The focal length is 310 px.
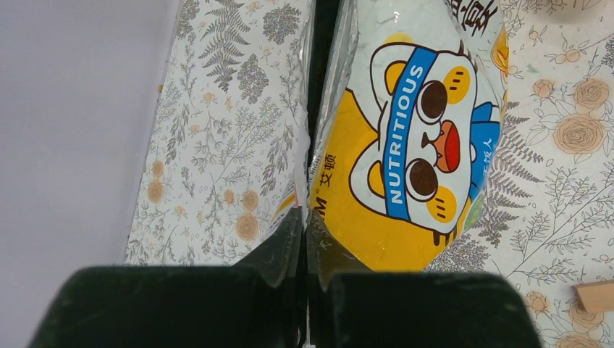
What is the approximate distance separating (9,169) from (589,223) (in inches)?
26.72

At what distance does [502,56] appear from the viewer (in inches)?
9.00

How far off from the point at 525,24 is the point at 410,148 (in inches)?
10.62

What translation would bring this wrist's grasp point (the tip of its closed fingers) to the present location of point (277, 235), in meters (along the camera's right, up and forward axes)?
(-0.008, -0.001, -0.043)

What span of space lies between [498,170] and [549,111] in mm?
76

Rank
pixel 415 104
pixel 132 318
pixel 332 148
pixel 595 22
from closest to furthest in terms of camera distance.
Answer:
1. pixel 132 318
2. pixel 332 148
3. pixel 415 104
4. pixel 595 22

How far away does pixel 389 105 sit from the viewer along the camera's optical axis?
169 millimetres

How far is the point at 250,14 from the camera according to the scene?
47.5 cm

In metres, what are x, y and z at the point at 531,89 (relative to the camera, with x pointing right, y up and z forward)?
(0.234, 0.092, 0.323)

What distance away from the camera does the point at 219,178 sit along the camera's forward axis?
0.491 meters

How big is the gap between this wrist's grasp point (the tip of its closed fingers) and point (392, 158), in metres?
0.062

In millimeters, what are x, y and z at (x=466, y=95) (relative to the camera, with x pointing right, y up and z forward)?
(100, 52, 196)

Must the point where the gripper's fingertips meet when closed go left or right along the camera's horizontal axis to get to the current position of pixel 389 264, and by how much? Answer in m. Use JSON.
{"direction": "right", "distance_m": 0.046}

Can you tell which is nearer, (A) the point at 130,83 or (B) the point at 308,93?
(B) the point at 308,93

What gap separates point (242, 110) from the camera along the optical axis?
0.476 metres

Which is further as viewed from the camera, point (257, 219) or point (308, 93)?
point (257, 219)

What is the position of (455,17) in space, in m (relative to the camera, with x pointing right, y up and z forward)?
(0.091, 0.099, 0.191)

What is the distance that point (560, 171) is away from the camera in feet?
1.021

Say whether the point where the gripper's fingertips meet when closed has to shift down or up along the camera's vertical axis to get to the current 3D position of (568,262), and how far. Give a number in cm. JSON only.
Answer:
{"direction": "down", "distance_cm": 6.5}

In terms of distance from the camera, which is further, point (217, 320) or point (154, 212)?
point (154, 212)

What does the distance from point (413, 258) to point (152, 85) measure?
55.4 cm

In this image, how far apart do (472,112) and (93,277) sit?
0.219 metres

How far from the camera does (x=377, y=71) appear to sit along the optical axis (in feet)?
0.534

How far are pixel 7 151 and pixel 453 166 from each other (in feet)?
1.720

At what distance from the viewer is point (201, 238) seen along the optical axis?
1.647 feet

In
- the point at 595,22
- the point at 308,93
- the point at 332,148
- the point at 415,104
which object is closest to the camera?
the point at 308,93

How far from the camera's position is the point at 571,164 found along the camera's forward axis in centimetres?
30.7
